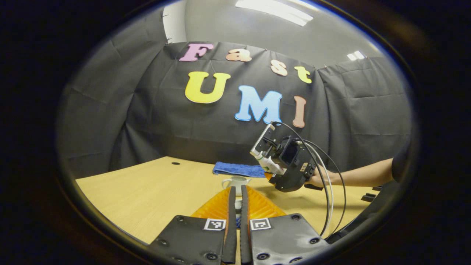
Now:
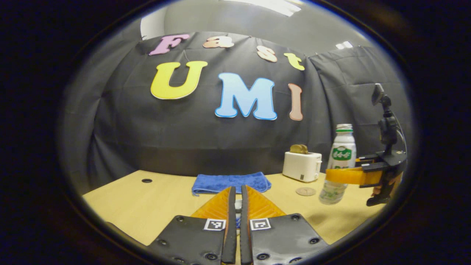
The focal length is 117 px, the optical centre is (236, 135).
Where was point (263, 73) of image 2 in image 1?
[274, 86]
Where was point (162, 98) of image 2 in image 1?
[195, 101]
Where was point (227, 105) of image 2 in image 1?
[244, 111]
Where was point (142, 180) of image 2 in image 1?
[171, 162]
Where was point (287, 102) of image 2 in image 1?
[291, 112]
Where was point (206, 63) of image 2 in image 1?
[229, 76]
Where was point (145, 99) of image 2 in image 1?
[180, 100]
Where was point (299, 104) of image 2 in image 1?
[302, 114]
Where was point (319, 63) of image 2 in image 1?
[326, 76]
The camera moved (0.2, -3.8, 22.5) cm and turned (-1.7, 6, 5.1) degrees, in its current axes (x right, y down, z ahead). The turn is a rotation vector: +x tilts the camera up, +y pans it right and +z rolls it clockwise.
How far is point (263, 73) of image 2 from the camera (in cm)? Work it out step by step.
Match in image 1: (274, 86)
Lens distortion: too large to triangulate
Depth by eye ≈ 76.9 cm
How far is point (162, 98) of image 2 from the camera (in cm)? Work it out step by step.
Match in image 1: (195, 101)
Lens distortion: too large to triangulate
Depth by eye ≈ 57.1 cm
